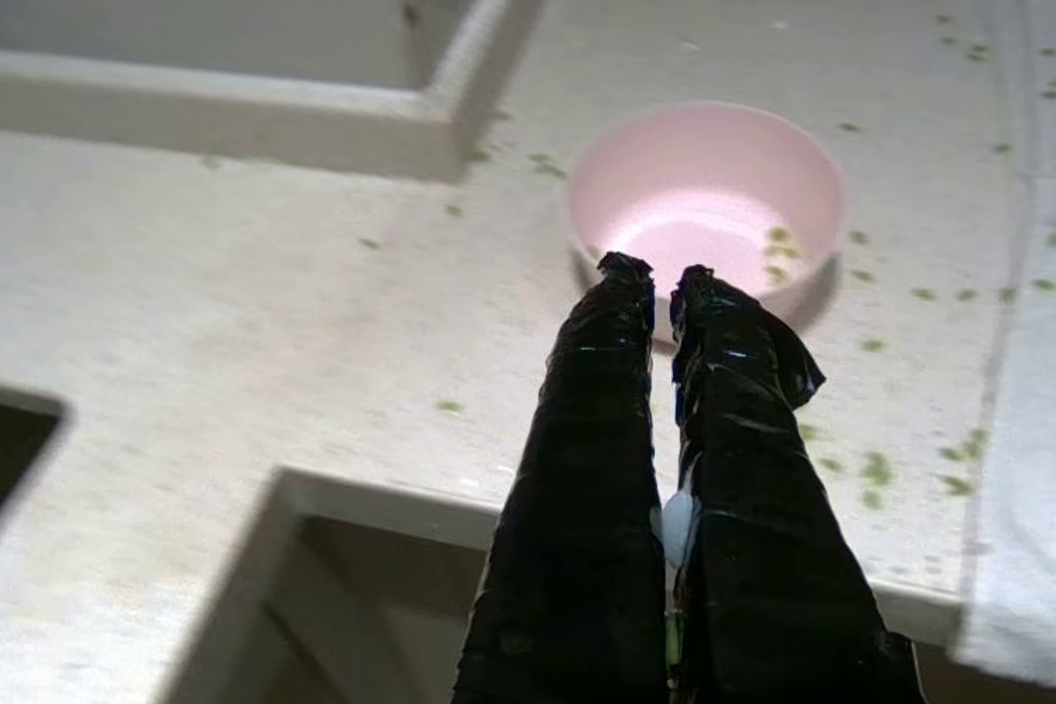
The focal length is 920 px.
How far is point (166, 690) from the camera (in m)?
0.325
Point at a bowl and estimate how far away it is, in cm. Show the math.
Position in the image: (706, 181)
Edge pixels: (572, 234), (844, 200)
Size in pixels = sqrt((844 - 572)**2 + (234 - 200)**2) = 274 px
Actual size ~ 12.3 cm
Depth = focal length * actual size / size in pixels = 920 * 12.3 / 274 = 41.3 cm
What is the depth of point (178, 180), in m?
0.485
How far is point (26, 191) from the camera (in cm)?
49.2
